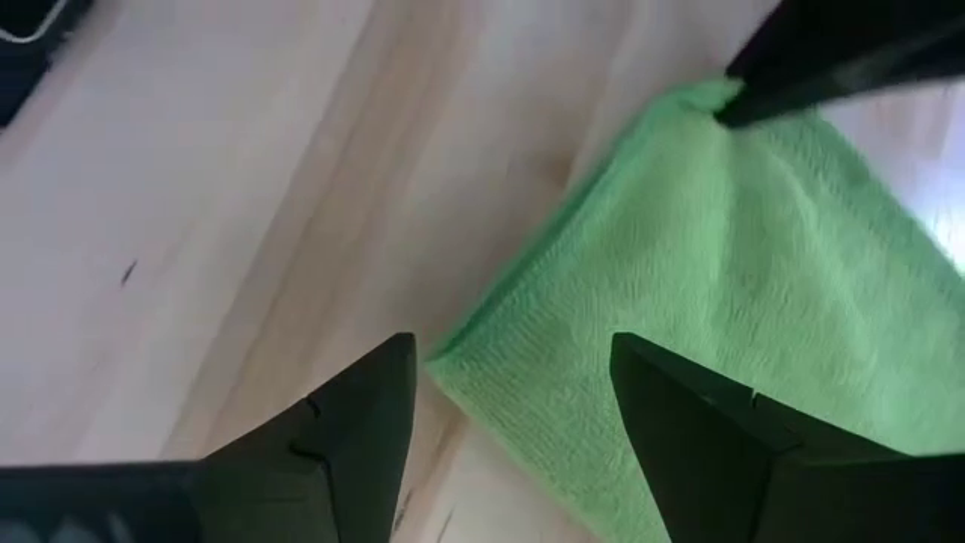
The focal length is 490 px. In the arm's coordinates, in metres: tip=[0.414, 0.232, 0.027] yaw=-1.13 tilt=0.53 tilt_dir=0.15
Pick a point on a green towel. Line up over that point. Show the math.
Green towel: pixel (732, 248)
Spot straight below the gripper: (497, 351)
Error right in the picture ≈ 0.081 m
Error up in the picture ≈ 0.033 m
Picture right, in the arm's axes = (cos(yaw), sin(yaw)) = (cos(-1.13), sin(-1.13)) = (0.427, -0.904)
Picture up, in the arm's axes = (-sin(yaw), cos(yaw)) = (0.904, 0.427)
Move = error right * picture right + error up * picture up = 0.081 * (0.427, -0.904) + 0.033 * (0.904, 0.427) = (0.064, -0.059) m
Goal = tip + move = (0.414, 0.232) + (0.064, -0.059) = (0.478, 0.173) m
Length of the move = sqrt(0.064^2 + (-0.059)^2) = 0.087 m
Lined up before the move (within 0.02 m)? 0.087 >= 0.02, so no
